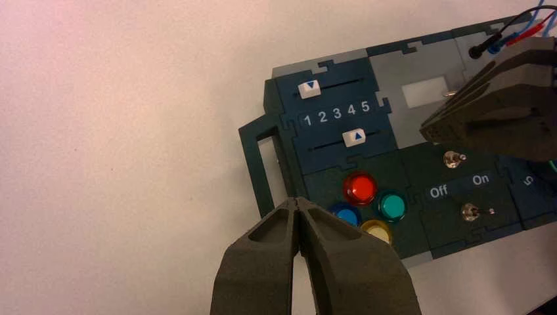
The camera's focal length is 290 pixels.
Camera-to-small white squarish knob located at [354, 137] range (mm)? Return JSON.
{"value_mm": 263}

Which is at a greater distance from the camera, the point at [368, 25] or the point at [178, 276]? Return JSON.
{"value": "point at [368, 25]"}

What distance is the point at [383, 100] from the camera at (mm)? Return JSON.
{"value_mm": 286}

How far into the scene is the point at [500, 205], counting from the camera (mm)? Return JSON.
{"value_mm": 280}

